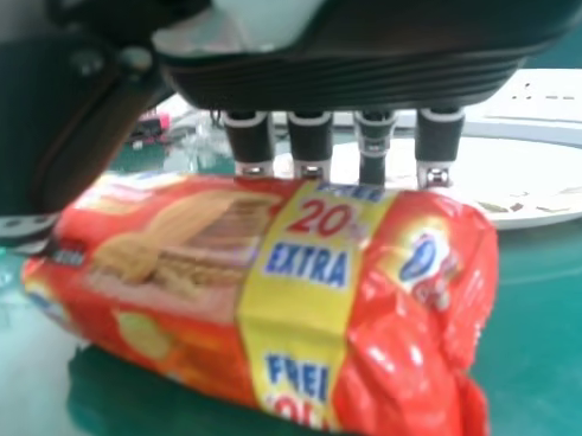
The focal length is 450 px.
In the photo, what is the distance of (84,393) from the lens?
12.3 cm

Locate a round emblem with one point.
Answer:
(424, 256)

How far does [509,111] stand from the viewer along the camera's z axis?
0.541 meters

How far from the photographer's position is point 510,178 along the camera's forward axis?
1.049 feet

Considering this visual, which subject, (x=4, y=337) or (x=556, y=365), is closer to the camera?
(x=556, y=365)

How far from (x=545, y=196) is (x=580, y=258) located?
0.096 meters

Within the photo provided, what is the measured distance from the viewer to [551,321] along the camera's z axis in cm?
13.1

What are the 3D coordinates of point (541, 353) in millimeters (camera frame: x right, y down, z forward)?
(73, 40, 115)

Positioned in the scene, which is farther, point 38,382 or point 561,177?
point 561,177

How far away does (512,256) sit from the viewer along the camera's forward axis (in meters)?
0.187

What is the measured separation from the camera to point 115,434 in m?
0.105

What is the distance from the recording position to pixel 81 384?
12.8cm

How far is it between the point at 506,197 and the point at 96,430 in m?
0.256

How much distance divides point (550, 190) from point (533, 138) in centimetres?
27.9

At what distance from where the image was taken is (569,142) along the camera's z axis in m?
0.474

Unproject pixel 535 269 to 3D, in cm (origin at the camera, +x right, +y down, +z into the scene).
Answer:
(10.2, 2.2, 17.0)

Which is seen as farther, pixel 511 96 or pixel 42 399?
pixel 511 96

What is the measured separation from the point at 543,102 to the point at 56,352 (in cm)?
58.1
